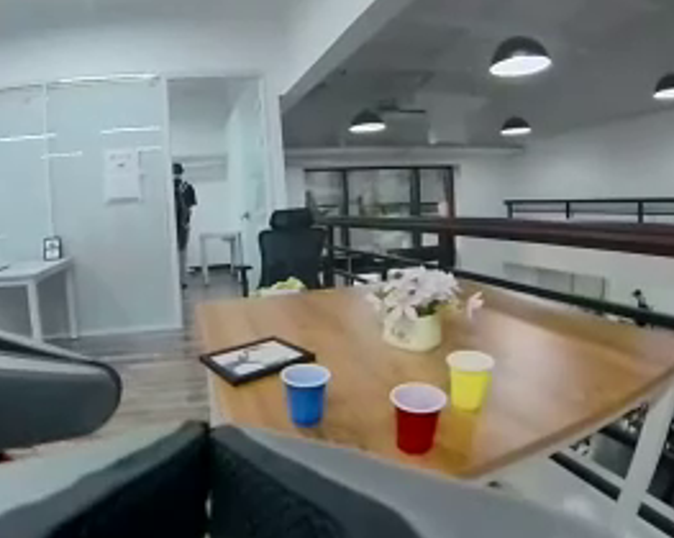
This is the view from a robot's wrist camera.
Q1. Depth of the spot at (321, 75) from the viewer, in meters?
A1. 3.127 meters.

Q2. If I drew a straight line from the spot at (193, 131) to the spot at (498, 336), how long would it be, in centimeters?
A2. 457.1 centimeters.

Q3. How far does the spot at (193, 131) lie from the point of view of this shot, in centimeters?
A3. 451.0 centimeters.

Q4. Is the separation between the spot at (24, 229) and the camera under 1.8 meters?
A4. No.

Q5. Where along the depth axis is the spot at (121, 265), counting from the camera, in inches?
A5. 122.3 inches.

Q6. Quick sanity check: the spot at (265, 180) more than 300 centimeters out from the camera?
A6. Yes.

